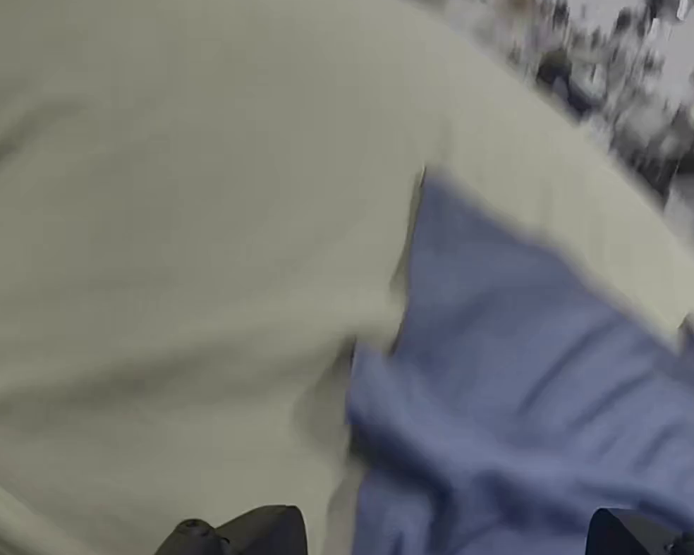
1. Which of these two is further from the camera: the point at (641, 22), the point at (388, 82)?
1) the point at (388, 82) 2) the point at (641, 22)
2
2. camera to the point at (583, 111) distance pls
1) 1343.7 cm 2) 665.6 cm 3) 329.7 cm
3
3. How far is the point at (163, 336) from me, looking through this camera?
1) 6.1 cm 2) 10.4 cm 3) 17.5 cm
3
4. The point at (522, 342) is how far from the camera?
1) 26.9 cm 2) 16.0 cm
1
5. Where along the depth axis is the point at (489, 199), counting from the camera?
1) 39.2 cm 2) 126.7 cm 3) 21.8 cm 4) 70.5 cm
1
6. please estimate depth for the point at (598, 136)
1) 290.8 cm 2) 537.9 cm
1
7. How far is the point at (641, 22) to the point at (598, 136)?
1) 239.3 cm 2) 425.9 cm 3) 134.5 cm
3
